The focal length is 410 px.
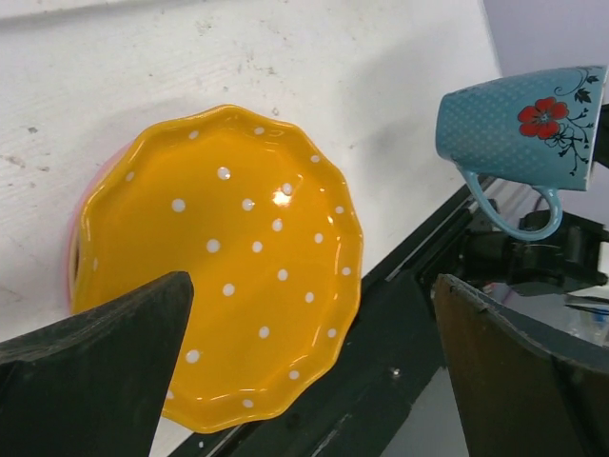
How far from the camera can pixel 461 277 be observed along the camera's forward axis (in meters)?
0.50

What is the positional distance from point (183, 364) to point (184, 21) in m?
0.24

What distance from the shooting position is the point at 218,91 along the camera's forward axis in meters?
0.32

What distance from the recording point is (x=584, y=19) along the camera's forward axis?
542 mm

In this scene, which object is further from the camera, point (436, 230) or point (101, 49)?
point (436, 230)

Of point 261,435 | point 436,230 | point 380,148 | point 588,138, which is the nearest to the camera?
point 588,138

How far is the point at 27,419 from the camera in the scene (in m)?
0.07

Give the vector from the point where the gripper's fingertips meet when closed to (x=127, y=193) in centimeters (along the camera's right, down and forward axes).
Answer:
(-9.6, -3.7, 7.4)

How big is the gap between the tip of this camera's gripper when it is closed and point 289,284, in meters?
0.14

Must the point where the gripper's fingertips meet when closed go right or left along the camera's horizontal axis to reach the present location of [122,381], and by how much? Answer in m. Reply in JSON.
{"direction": "left", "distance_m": 0.047}

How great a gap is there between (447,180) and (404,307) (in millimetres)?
170

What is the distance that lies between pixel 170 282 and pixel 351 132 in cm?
30.3

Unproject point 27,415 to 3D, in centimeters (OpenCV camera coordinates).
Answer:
(-4.7, 3.1, 7.0)

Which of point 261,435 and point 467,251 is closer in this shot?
point 261,435

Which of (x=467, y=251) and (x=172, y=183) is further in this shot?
(x=467, y=251)

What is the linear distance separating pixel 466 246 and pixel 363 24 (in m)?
0.28

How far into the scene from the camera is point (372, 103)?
0.42 m

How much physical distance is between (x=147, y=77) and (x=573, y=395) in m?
0.30

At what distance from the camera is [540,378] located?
72mm

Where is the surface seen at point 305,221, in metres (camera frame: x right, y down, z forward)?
(0.001, -0.005, 0.301)

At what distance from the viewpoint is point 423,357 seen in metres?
0.46

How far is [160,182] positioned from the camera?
0.24 meters

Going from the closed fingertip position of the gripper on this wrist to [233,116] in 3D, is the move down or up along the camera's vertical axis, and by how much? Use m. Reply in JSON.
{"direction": "up", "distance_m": 0.087}

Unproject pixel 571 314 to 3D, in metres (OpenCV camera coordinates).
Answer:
(0.493, 0.159, 0.728)

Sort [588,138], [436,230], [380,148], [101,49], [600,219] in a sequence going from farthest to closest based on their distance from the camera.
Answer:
[600,219] → [436,230] → [380,148] → [101,49] → [588,138]

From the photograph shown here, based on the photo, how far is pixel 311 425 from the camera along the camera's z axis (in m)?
0.36

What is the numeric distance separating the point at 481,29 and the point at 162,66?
1.529 ft
